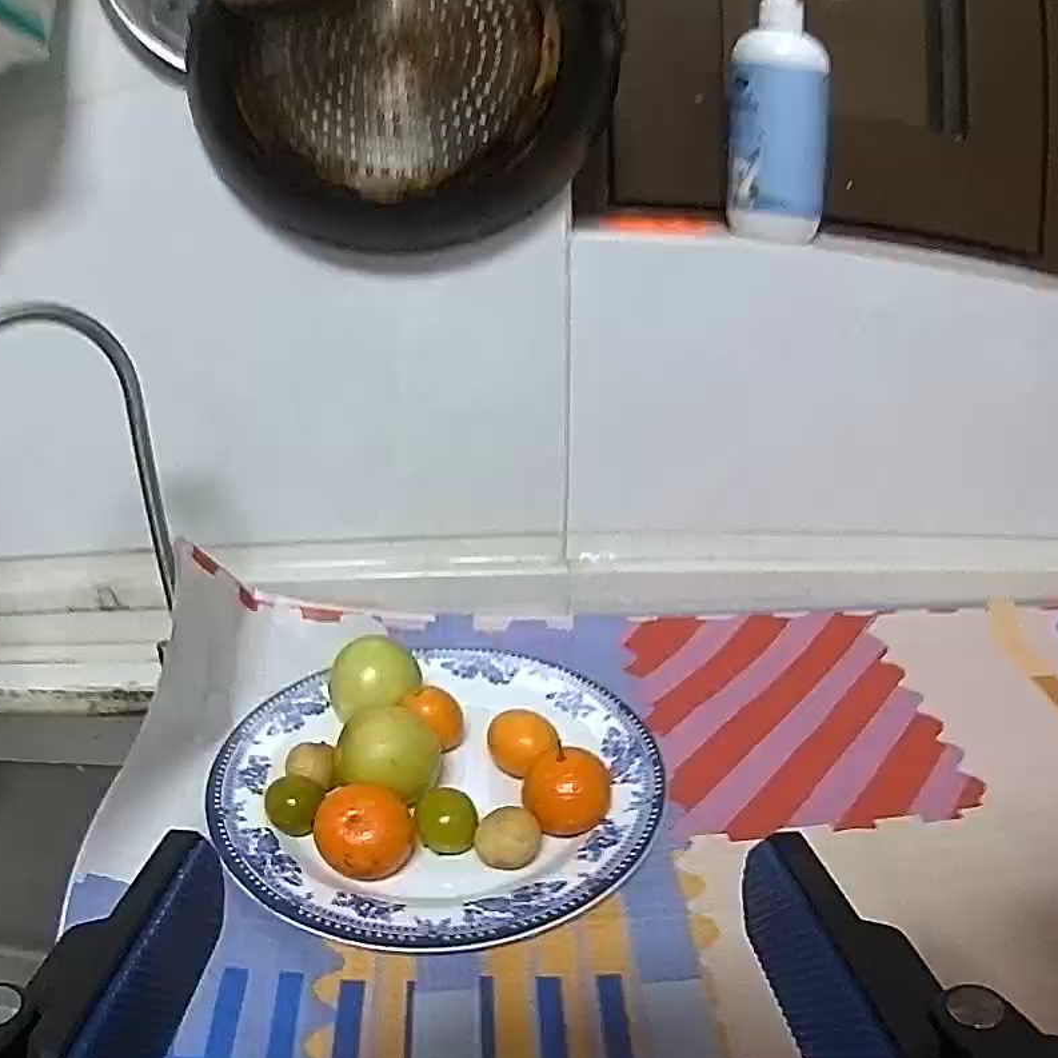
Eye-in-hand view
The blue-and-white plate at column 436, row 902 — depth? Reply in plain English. The depth of the blue-and-white plate at column 436, row 902 is 32.4 cm.
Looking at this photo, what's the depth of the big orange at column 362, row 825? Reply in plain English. The camera sees the big orange at column 362, row 825 at a depth of 33.0 cm.
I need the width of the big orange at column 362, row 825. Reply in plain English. The estimated width of the big orange at column 362, row 825 is 4.2 cm.
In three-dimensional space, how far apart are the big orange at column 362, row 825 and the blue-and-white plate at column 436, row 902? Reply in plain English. Going straight from the big orange at column 362, row 825 to the blue-and-white plate at column 436, row 902 covers 4.4 cm.
